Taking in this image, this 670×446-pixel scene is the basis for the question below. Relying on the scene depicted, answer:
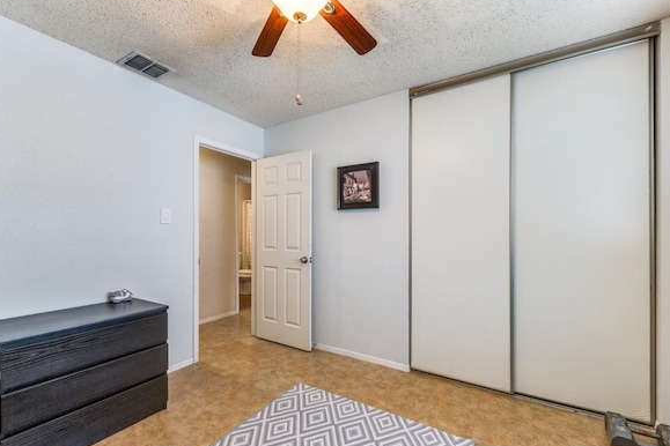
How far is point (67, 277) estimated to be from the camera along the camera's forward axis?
2.00m

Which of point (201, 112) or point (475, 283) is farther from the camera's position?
point (201, 112)

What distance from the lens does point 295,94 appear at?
9.22 feet

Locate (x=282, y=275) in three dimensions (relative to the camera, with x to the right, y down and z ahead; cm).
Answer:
(-58, 58, 331)

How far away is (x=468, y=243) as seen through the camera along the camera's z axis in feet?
8.15

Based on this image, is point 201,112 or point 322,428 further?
point 201,112

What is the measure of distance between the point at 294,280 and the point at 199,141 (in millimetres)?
1677

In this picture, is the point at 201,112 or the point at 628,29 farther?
the point at 201,112

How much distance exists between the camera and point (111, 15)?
5.87 feet

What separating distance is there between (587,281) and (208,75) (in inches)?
125

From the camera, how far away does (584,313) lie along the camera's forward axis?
210 centimetres

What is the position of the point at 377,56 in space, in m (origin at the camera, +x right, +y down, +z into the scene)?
(0.31, -1.21, 2.24)

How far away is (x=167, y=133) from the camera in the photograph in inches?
104

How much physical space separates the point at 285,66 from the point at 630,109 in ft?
7.67

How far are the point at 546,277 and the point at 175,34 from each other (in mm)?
3028

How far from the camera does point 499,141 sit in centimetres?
238

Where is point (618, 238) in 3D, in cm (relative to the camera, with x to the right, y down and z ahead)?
(183, 10, 202)

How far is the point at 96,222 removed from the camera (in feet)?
7.05

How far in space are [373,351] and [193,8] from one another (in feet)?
9.72

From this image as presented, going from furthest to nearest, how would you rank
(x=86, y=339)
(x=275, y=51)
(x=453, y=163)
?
(x=453, y=163) → (x=275, y=51) → (x=86, y=339)

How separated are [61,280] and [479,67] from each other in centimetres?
337

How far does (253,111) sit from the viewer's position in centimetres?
317

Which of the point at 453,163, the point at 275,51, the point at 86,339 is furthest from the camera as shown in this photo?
the point at 453,163
